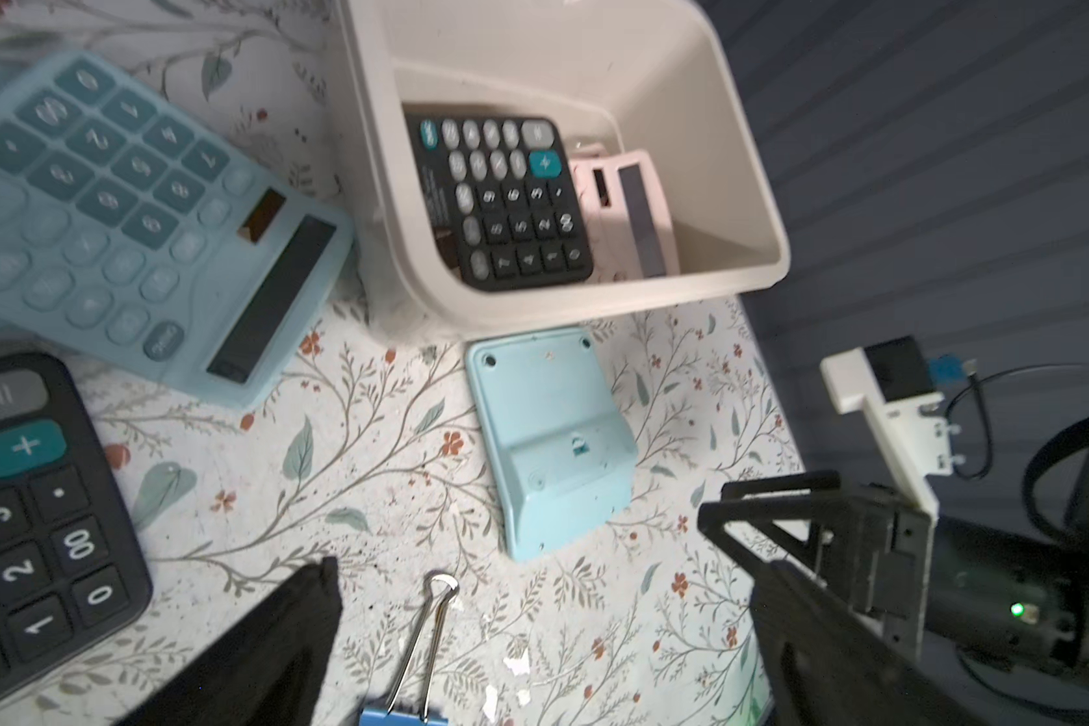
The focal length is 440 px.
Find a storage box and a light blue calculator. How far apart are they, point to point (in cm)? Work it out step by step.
Storage box: at (508, 28), depth ≈ 29.7 cm
Light blue calculator: at (105, 229), depth ≈ 19.6 cm
Difference across the image ≈ 23.0 cm
Depth difference = 29.7 − 19.6 = 10.1 cm
Distance = √(difference across the image² + depth difference²) = √(23.0² + 10.1²) = 25.1 cm
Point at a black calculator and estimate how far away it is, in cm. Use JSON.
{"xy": [31, 567], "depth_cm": 17.0}
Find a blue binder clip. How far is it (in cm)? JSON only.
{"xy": [443, 586], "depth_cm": 26.7}
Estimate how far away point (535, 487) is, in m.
0.281
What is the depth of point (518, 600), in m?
0.290
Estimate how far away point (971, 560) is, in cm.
20.4
